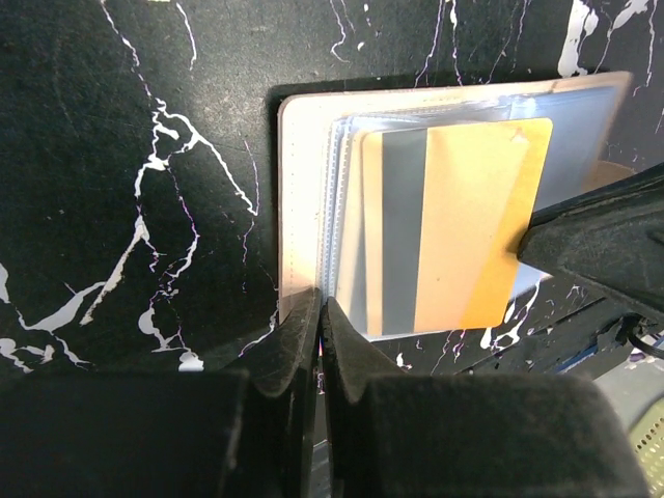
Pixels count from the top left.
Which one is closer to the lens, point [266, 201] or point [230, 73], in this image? point [230, 73]
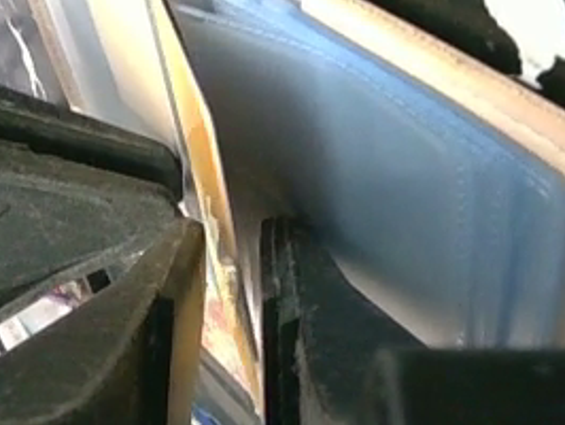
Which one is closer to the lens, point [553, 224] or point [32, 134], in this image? point [553, 224]
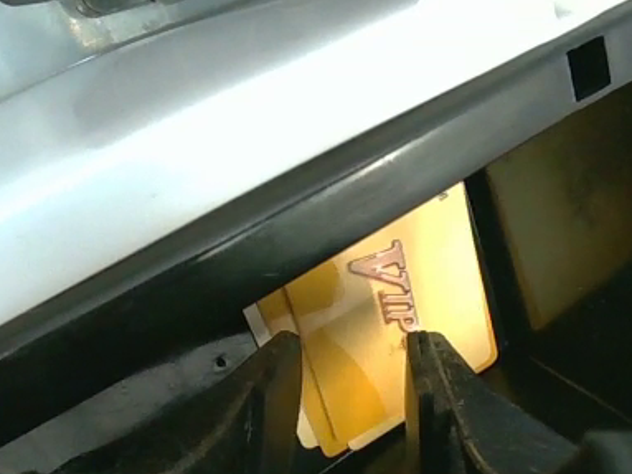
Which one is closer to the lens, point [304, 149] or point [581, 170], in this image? point [304, 149]
